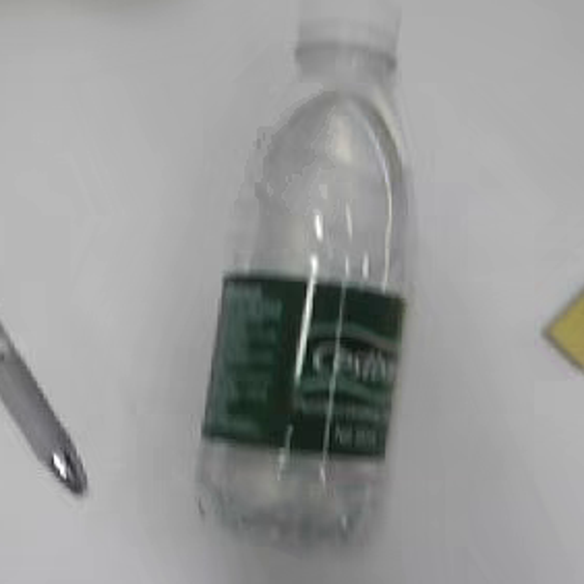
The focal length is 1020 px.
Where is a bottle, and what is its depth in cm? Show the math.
Pixel: (290, 466)
Endpoints: (233, 257), (405, 279)
Apparent size = √((405 - 233)² + (279 - 257)²) = 173 px
Real size ≈ 5.2 cm
Depth = focal length · real size / apparent size = 1020 · 5.2 / 173 = 30.7 cm
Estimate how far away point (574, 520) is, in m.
0.359
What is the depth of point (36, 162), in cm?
33.6
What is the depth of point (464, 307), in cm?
35.4
